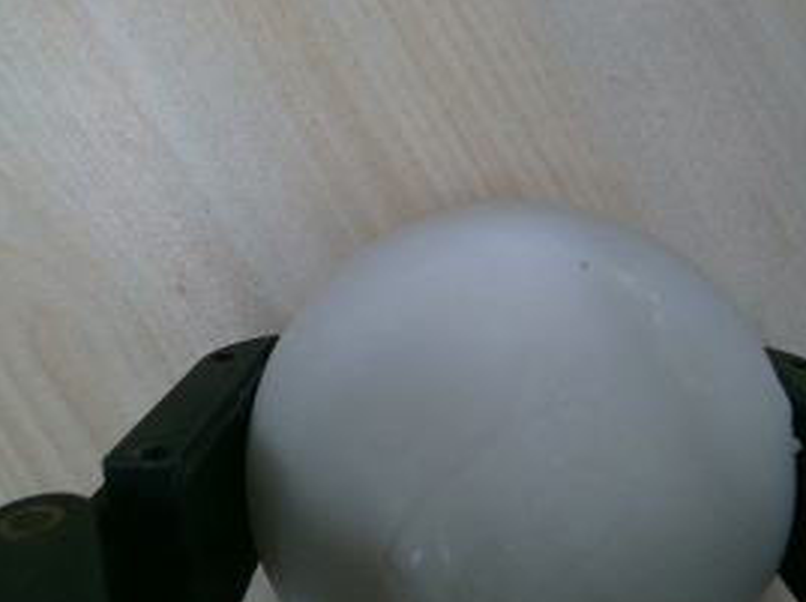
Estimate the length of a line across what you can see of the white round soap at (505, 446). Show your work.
Actual size ≈ 6.3 cm
Edge pixels: (250, 446), (795, 446)
Size in pixels = 795 − 250 = 545 px
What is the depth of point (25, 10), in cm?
9.9
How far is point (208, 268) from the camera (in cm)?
10.4
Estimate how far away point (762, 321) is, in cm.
10.3
